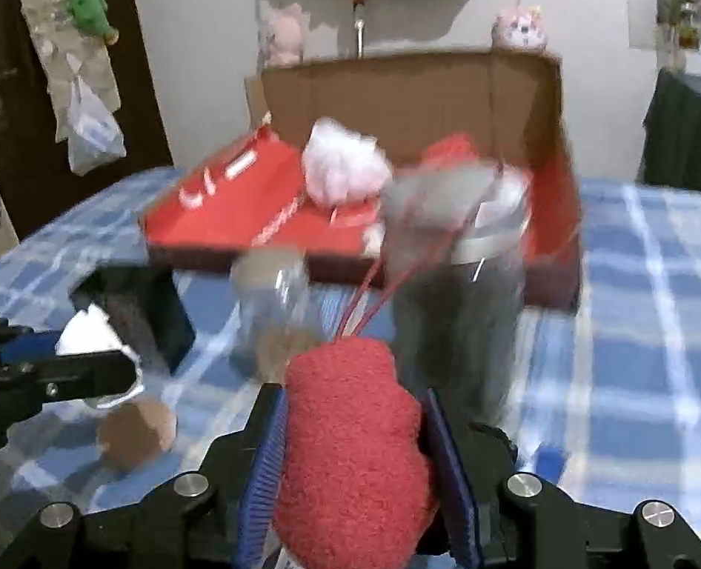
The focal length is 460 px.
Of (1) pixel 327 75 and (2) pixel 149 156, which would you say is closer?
(1) pixel 327 75

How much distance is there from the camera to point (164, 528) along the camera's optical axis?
0.065 metres

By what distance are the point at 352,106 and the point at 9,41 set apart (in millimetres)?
1315

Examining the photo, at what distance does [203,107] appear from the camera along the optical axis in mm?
1670

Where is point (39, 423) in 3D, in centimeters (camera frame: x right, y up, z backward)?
(-21.9, -9.8, -25.7)

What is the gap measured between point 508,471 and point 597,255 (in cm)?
30.9

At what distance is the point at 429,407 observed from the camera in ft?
0.359

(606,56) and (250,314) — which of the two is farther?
(606,56)

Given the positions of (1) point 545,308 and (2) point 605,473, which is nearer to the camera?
(2) point 605,473

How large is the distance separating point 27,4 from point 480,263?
65.25 inches

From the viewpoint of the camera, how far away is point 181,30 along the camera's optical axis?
149.7 centimetres

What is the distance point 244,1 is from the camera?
4.446ft

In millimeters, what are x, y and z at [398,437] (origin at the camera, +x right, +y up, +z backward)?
(11, -37, -106)

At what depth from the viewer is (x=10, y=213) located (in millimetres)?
1134

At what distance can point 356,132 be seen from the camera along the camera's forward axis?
1.762ft

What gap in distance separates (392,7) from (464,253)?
1.363 metres

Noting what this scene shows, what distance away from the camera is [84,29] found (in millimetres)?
1223

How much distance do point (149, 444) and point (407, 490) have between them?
19.5 cm

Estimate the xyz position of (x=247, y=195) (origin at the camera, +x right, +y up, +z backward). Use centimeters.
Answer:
(-11.3, 9.7, -48.6)

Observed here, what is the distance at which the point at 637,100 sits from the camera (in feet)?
3.608

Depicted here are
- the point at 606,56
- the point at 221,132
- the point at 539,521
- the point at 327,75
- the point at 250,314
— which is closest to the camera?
the point at 539,521

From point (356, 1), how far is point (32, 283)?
1.237m

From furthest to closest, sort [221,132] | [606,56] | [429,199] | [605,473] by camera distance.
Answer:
[221,132] > [606,56] > [605,473] > [429,199]
